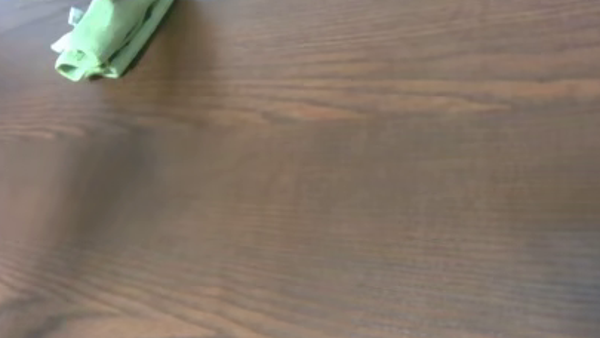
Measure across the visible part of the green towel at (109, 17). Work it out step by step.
Real size ≈ 8.0 cm
Edges: (90, 4), (144, 41)
Size in pixels = √((144 − 90)² + (41 − 4)²) = 65 px
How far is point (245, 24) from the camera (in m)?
0.49
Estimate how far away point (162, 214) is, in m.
0.41
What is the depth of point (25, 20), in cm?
77.1
